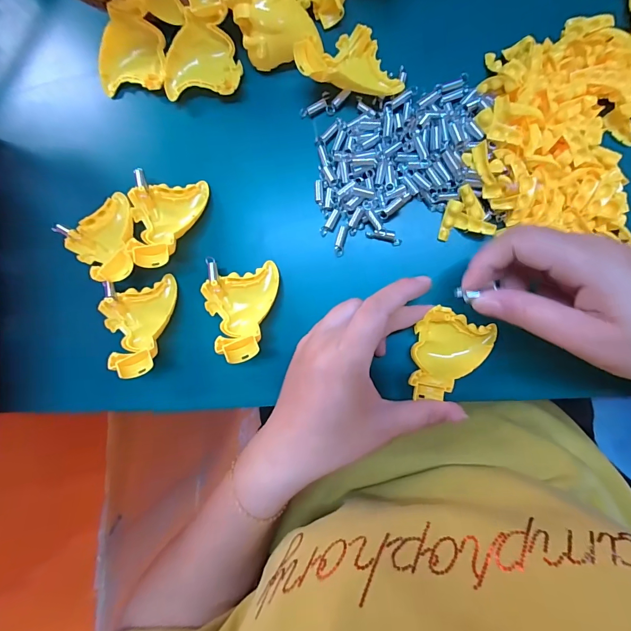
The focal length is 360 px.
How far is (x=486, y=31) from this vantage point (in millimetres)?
293

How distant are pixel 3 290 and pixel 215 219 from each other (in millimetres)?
190

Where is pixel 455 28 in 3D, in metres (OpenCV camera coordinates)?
(0.121, -0.247, 0.294)

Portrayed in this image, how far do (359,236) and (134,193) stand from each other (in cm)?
17.5

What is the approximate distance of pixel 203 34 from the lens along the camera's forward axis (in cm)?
27.1

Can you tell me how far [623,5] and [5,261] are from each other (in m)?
0.524

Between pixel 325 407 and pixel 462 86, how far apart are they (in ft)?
0.827

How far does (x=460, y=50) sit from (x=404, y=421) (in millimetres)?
317

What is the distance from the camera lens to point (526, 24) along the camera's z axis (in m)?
0.282

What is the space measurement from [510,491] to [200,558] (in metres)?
0.222

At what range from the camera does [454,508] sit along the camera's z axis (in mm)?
224

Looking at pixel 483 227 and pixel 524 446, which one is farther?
pixel 524 446

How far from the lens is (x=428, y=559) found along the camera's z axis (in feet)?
0.660

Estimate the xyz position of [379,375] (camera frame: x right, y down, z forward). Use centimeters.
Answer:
(5.0, 4.6, 28.1)

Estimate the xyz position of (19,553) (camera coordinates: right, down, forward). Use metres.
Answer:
(-0.540, 0.434, 0.723)

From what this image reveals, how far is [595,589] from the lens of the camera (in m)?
0.170

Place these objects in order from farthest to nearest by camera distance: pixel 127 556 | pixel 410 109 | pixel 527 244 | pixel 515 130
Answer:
pixel 127 556
pixel 410 109
pixel 515 130
pixel 527 244

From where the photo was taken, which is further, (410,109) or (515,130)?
(410,109)

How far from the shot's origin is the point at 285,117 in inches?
11.11

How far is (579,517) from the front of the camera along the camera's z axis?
0.681 ft

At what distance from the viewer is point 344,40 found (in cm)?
26.5

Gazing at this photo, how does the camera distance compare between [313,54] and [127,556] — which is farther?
[127,556]

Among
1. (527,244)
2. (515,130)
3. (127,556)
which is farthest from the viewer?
(127,556)
